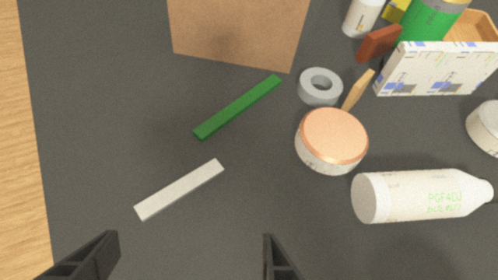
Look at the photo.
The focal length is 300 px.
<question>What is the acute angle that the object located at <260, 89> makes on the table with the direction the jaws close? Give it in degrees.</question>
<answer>48 deg</answer>
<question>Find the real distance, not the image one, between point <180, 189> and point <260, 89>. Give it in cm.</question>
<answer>18.1 cm</answer>
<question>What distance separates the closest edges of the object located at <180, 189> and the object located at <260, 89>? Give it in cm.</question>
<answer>2.9 cm</answer>
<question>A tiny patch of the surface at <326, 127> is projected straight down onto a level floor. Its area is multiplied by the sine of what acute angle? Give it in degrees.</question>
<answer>90 deg</answer>
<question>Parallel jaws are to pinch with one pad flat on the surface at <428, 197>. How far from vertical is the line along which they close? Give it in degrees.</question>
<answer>30 deg</answer>
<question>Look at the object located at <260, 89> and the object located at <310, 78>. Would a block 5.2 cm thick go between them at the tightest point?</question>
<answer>Nope</answer>
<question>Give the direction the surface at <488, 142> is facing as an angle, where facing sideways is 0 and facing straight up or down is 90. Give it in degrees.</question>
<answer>0 deg</answer>
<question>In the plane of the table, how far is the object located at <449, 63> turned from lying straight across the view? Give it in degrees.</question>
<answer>7 deg</answer>
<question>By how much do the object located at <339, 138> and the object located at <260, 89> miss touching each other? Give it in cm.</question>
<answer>7.0 cm</answer>
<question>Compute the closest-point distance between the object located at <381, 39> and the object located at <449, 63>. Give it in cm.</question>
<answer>5.0 cm</answer>
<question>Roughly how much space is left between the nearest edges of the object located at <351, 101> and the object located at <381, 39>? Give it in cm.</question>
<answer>7.7 cm</answer>
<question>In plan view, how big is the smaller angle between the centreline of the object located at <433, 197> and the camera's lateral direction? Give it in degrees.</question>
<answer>6 deg</answer>
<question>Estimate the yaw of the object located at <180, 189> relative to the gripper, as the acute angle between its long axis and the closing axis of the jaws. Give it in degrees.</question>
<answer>39 deg</answer>
